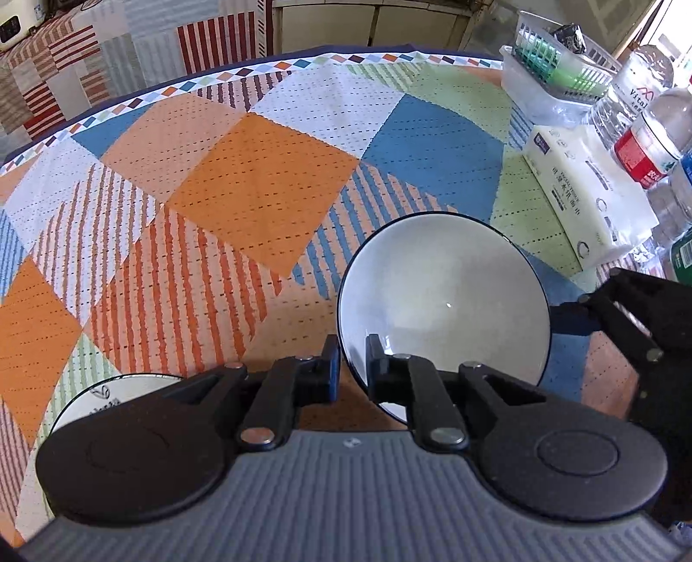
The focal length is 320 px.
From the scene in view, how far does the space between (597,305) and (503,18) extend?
4.644 ft

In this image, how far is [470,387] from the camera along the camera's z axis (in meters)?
0.078

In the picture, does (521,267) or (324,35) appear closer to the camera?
(521,267)

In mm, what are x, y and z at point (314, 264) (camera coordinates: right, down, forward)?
(-24, -4, 221)

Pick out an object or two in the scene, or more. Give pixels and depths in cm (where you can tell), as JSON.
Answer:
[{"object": "clear plastic basket", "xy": [557, 70]}, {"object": "tissue pack", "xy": [584, 194], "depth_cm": 21.7}, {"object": "white bowl", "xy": [445, 302], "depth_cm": 17.8}, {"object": "plate", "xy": [108, 394], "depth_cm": 12.7}]

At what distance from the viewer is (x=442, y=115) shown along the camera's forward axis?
0.302 metres

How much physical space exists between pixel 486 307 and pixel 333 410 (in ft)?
0.360

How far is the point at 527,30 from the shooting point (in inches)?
10.07

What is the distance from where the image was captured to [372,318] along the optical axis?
0.161m

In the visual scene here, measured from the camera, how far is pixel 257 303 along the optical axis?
0.677ft

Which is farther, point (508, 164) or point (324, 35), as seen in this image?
point (324, 35)

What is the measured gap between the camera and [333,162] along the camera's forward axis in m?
0.259

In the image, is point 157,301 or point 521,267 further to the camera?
point 157,301

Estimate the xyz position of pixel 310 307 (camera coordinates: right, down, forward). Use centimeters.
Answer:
(-2.6, 2.5, 20.9)

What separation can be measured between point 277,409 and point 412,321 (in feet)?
0.370

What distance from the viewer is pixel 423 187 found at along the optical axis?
0.845 feet

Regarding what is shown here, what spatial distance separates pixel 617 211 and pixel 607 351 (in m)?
0.124

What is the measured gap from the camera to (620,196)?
0.216 metres
